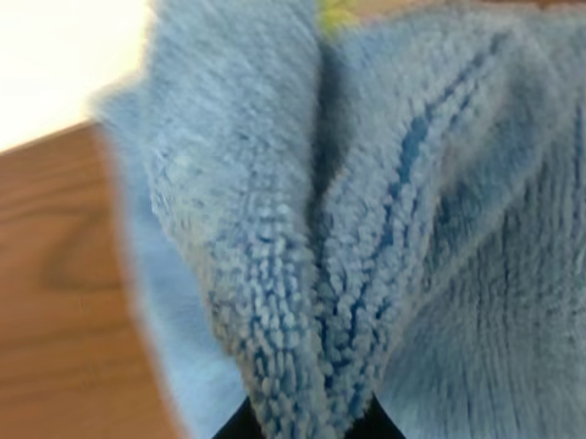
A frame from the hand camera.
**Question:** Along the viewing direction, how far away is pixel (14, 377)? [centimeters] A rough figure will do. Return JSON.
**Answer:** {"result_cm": 22}

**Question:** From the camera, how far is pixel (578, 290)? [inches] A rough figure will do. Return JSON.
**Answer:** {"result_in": 5}

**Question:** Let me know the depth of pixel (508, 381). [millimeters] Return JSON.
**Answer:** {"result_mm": 127}

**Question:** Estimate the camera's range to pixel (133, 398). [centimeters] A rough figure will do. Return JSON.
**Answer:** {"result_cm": 20}

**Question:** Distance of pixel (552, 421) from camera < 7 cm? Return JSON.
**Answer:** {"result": false}

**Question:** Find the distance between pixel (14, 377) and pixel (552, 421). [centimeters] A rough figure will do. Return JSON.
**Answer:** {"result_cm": 26}

